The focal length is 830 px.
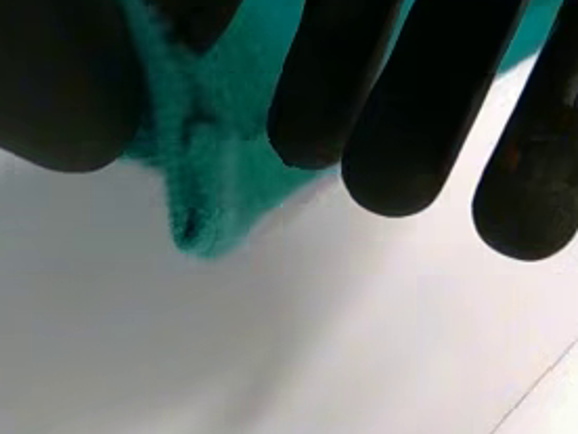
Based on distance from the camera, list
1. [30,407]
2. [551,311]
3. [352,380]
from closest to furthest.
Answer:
[30,407] → [352,380] → [551,311]

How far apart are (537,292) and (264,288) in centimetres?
11.9

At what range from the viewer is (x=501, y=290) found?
0.304 meters

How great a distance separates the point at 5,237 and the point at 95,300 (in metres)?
0.029

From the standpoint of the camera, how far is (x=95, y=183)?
23.1cm

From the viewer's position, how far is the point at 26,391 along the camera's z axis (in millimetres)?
207

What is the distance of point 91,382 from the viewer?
0.216 meters

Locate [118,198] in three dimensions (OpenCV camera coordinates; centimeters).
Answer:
(-4.8, -0.5, 23.4)

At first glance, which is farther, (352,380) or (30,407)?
(352,380)

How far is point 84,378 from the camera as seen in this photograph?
215 mm

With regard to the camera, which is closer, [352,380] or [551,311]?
[352,380]

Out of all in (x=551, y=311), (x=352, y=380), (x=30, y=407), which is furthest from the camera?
(x=551, y=311)

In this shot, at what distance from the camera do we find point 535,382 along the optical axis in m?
0.299

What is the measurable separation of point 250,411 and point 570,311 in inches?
5.81

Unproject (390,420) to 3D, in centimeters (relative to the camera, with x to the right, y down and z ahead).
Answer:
(3.2, 6.5, 26.2)

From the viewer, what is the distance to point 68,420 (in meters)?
0.210

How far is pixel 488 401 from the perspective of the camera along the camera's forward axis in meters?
0.285

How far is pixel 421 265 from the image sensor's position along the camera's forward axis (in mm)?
287

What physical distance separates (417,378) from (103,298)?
10.9cm

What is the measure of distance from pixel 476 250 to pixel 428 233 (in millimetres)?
22

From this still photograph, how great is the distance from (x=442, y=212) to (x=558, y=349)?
0.069 meters

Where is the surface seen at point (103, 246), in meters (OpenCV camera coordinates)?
(-0.051, 0.008, 0.228)
